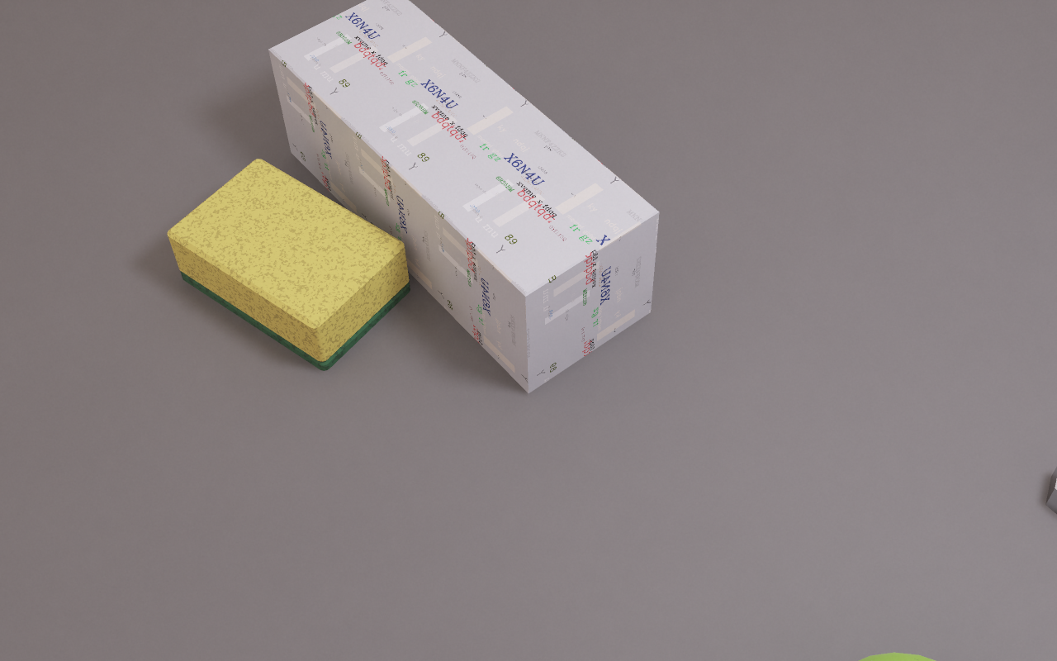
Compare the spot at (143, 648) with the spot at (2, 383): which one is closer to the camera?
[A] the spot at (143, 648)
[B] the spot at (2, 383)
A
Tell me the distance between the camera and the sponge @ (291, 263).
[A] 13.8 in
[B] 8.0 in
[C] 23.8 in
[D] 4.6 in
C
Depth reading at the box @ (469, 186)?
[A] 44.2 in
[B] 85.1 in
[C] 22.9 in
C
Report the depth value at the spot at (616, 481).
[A] 22.5 in
[B] 13.6 in
A
